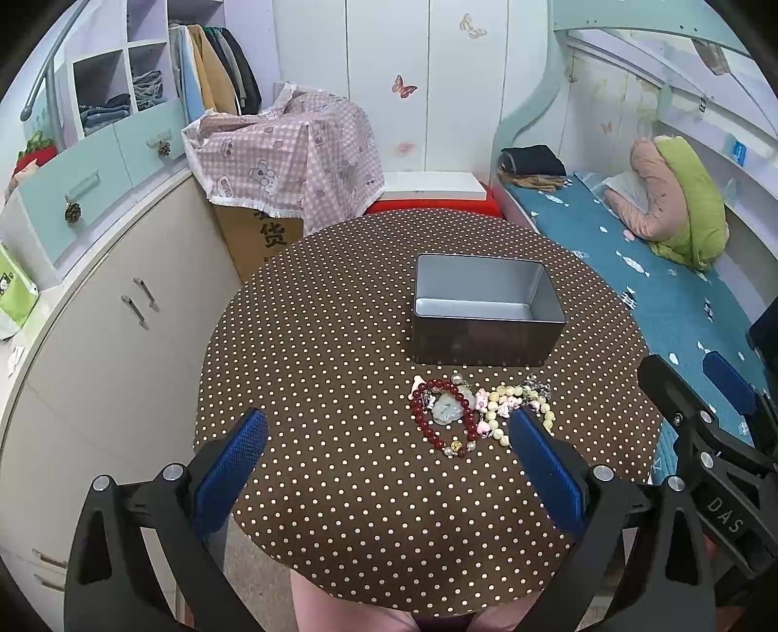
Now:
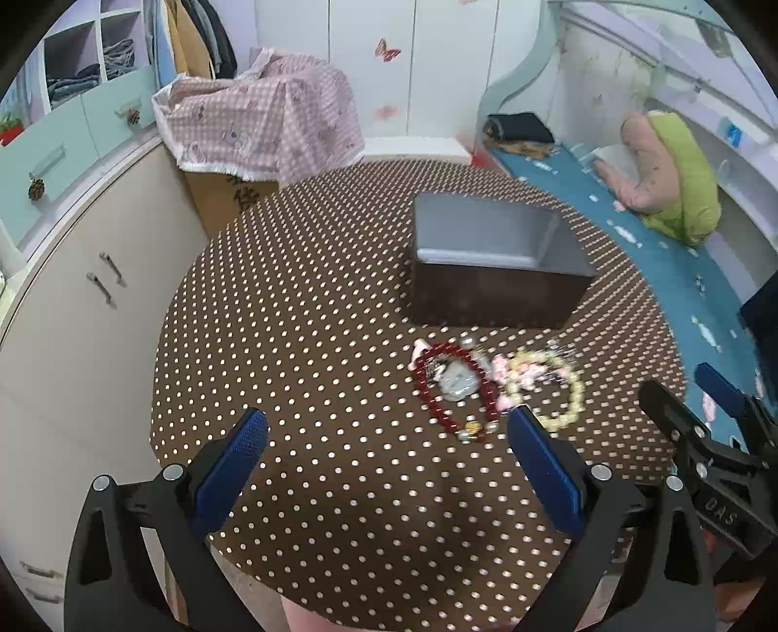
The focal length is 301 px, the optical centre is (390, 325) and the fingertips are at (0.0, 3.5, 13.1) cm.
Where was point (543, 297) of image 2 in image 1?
[525, 341]
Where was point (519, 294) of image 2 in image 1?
[504, 339]
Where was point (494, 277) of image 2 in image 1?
[481, 327]
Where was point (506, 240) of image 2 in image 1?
[498, 290]
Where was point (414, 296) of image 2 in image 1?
[415, 341]
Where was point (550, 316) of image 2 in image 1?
[531, 356]
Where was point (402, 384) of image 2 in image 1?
[402, 410]
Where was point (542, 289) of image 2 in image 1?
[523, 335]
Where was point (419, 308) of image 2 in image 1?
[419, 350]
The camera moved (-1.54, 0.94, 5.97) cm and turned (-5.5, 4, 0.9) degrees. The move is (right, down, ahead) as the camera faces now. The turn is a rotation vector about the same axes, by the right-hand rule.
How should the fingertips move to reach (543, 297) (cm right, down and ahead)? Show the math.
Match in image 1: (525, 341)
Lens distortion: too large to triangulate
Depth by eye: about 21.1 cm
Right of the camera: about 11.9 cm
Down from the camera: about -2.2 cm
Offset = (right, down, depth) - fingertips = (11.9, -2.2, 21.1) - (0.0, 3.5, 13.1) = (11.9, -5.7, 8.0) cm
Is that point where the fingertips would close? no
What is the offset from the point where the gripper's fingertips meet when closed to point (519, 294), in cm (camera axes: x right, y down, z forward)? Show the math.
Match in image 1: (504, 339)
Lens distortion: too large to triangulate
Depth by eye: about 21.0 cm
Right of the camera: about 9.7 cm
Down from the camera: about -2.4 cm
Offset = (right, down, depth) - fingertips = (9.7, -2.4, 21.0) - (0.0, 3.5, 13.1) = (9.7, -5.9, 7.9) cm
Is that point where the fingertips would close? no
